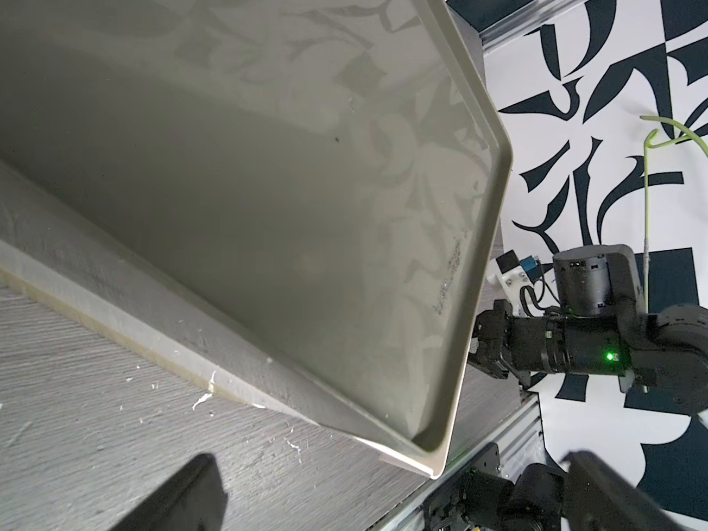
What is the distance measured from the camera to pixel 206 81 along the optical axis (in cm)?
11.2

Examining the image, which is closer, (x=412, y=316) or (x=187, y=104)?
(x=187, y=104)

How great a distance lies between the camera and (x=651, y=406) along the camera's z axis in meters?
0.61

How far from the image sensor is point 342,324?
0.14 m

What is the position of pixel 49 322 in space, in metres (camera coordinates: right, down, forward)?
(-0.189, 0.033, 0.246)

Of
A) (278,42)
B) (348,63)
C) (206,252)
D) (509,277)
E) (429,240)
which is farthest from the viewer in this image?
(509,277)

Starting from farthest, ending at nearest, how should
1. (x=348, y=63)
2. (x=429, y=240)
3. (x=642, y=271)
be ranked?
(x=642, y=271)
(x=429, y=240)
(x=348, y=63)

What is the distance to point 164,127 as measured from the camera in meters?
0.10

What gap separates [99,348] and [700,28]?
2.909ft

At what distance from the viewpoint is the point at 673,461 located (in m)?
0.58

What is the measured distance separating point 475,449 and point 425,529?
0.498 ft

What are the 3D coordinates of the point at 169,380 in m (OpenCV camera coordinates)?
(-0.137, 0.081, 0.287)

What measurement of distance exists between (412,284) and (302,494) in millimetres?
283

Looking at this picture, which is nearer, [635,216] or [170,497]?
[170,497]

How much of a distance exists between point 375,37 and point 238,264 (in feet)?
0.39

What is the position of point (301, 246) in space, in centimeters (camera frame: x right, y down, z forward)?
(-1.7, -0.6, 12.6)

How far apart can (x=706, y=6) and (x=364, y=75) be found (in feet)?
2.45

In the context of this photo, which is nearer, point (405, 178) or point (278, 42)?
point (278, 42)

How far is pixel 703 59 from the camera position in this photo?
0.54 m

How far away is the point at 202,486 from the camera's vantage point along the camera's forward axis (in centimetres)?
9.1

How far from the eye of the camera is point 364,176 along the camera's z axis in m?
0.15

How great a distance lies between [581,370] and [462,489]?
0.27m

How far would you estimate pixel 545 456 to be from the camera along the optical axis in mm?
732
